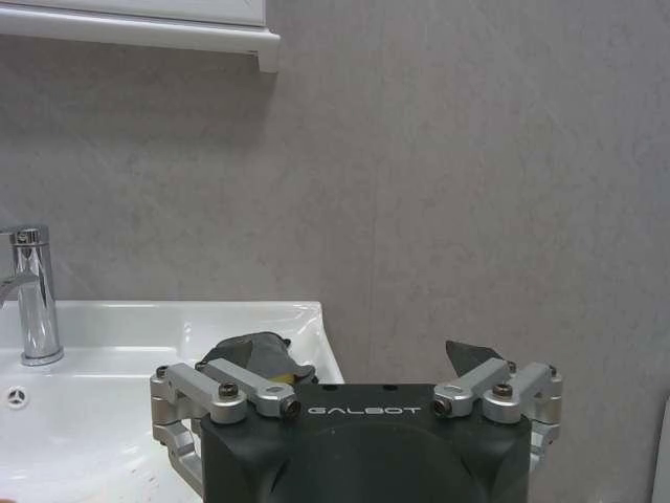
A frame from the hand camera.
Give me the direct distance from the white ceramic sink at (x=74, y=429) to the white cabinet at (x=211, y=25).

21.8in

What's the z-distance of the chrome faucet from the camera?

21.2in

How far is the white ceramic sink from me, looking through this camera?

20.9in

